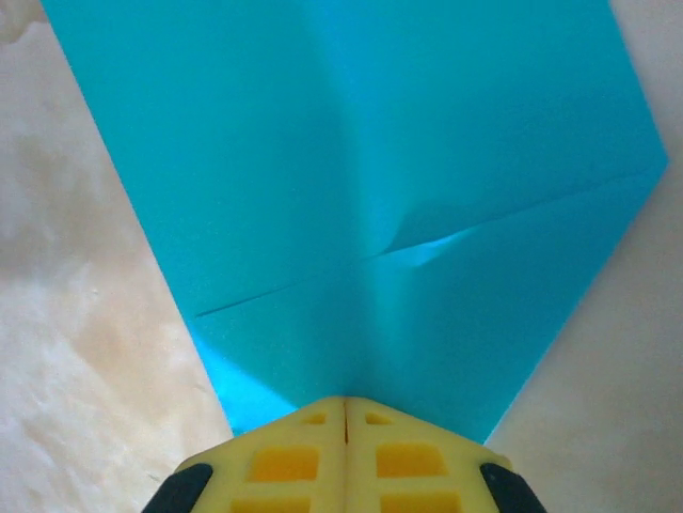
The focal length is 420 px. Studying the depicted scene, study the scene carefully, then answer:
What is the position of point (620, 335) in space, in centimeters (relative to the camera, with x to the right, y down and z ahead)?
(4.6, 1.2, 6.8)

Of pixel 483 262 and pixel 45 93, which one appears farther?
pixel 45 93

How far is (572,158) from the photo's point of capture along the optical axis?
67 millimetres

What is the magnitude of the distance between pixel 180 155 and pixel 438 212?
68mm

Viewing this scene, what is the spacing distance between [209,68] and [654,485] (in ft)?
0.39

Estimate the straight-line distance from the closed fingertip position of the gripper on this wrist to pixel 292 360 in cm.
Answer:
1.8

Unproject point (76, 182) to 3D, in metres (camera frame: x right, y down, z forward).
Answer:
(-0.084, -0.025, 0.132)

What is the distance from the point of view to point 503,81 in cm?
7.0

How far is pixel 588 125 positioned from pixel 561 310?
30 millimetres

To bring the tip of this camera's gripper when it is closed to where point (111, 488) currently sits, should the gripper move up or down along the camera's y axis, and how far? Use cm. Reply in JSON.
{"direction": "down", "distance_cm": 4.5}

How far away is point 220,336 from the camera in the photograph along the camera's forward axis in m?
0.11

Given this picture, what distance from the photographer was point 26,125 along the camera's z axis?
0.14 metres

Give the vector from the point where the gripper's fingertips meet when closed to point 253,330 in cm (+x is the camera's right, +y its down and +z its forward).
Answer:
(-2.2, -1.8, 1.0)

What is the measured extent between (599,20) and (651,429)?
0.214ft

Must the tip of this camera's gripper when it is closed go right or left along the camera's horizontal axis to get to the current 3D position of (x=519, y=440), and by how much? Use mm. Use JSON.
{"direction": "right", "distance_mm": 33}

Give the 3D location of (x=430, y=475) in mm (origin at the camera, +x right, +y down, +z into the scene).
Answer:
(15, 36, 71)

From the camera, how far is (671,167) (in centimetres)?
6.2

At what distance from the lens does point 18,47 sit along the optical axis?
0.450 feet

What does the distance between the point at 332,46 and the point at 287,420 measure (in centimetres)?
7.3

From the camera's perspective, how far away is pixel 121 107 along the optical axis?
11.5cm

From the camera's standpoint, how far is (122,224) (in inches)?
4.89

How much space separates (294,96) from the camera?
8.8 centimetres

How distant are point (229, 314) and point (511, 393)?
6.8 cm

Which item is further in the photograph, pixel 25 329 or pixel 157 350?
pixel 25 329

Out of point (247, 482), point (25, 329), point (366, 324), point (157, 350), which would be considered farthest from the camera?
point (25, 329)

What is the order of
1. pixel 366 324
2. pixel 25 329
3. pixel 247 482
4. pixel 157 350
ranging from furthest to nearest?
pixel 25 329
pixel 157 350
pixel 366 324
pixel 247 482

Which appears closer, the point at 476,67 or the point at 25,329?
the point at 476,67
